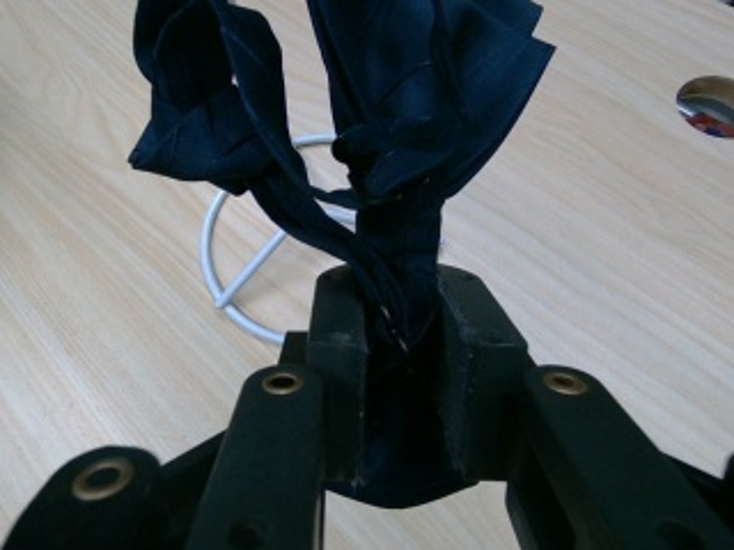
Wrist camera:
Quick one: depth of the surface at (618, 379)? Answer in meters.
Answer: It's 0.246 meters away.
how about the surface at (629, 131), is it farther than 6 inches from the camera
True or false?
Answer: True
